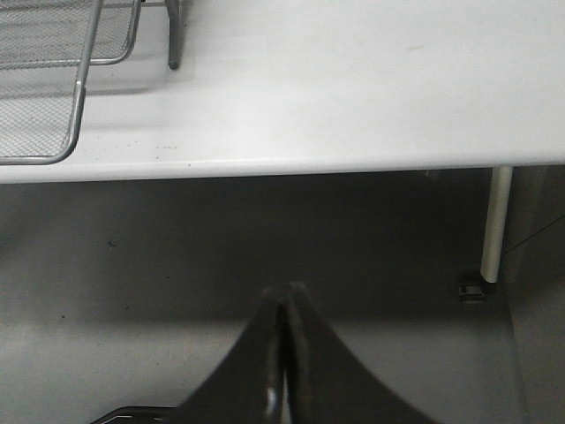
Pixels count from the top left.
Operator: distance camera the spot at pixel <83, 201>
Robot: 1245 mm
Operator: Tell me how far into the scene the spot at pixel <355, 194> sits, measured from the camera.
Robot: 1172 mm
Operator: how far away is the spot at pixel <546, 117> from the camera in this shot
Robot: 405 mm
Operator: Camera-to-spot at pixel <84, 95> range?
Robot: 310 mm
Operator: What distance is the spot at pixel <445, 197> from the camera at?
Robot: 1144 mm
